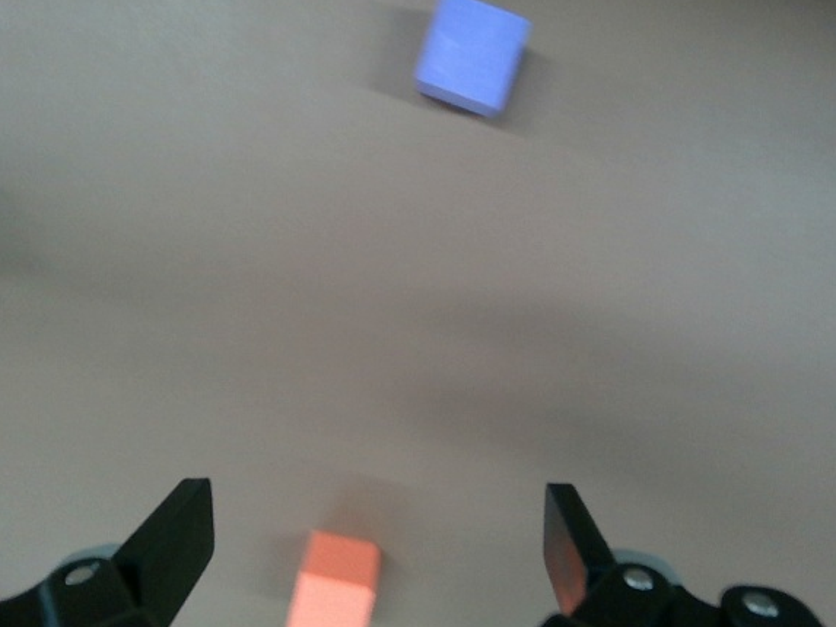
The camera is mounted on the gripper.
(1) tool tip to the small light sky-blue foam cube at x=473, y=44, distance please
Solution: The fingertips are 306 mm from the small light sky-blue foam cube at x=473, y=44.
(2) Would you say the end effector should go up or down, in its camera view, to point directly at the orange block at x=337, y=578?
Solution: Go down to aim at the orange block at x=337, y=578.
(3) Does reaching the orange block at x=337, y=578 mean moving the hand left or right?
Solution: Pretty sure it's left.
(4) How far is the orange block at x=337, y=578 beyond where the jaws currently end, along the gripper axis?
Solution: 281 mm ahead.
